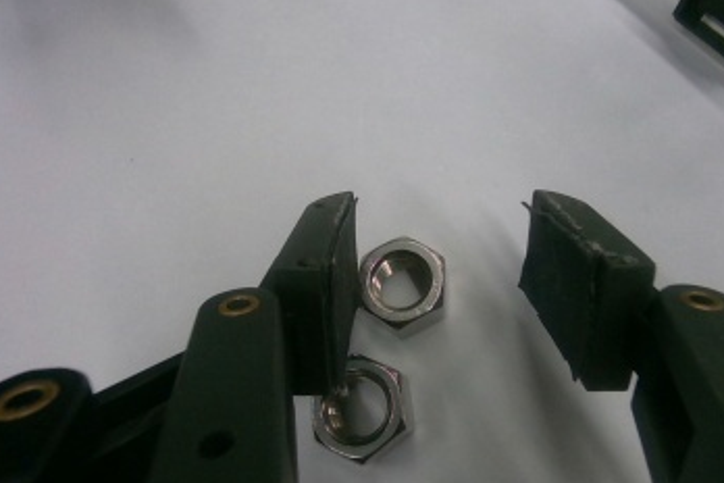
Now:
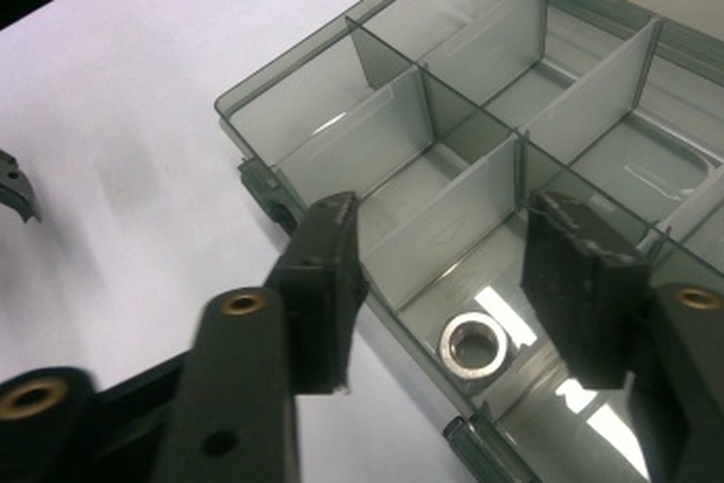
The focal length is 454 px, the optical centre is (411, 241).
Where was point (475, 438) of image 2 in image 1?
out of view
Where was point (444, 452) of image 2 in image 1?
[654, 39]
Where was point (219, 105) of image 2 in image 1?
out of view
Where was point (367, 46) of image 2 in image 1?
out of view
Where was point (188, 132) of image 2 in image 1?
out of view
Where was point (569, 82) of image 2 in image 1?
out of view
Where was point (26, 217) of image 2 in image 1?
out of view
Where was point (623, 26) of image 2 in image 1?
out of view
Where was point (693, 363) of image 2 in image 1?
on the gripper
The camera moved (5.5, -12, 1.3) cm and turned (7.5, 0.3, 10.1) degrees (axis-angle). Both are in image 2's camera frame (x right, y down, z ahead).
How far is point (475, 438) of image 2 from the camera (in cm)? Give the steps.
In image 1: out of view, so can't triangulate
Estimated depth ~ 10.4 cm
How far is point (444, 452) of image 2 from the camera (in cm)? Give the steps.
In image 1: (654, 39)
Lens distortion: small
With the camera's turn undone = (654, 39) rotated by (-7.5, -0.3, -10.1) degrees = (606, 70)
Disparity in y = 70 - 452 = -382 px
Pixels from centre = 70 - 241 = -171 px
Depth = (focal length * move down - pixels from centre * move ahead) / disparity = (454 * (-12) - (-171) * 1.3) / (-382) = (-5448 - (-222.3)) / (-382) = -5225.7 / (-382) = 13.7 cm
